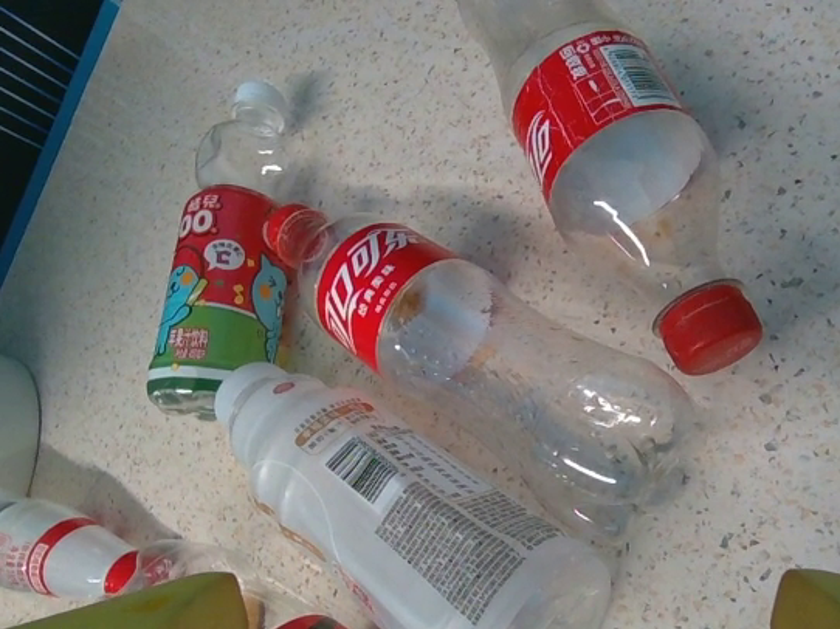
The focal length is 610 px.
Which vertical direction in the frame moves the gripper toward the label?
up
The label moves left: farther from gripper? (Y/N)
N
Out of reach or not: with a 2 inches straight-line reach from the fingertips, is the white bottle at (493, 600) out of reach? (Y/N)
Y
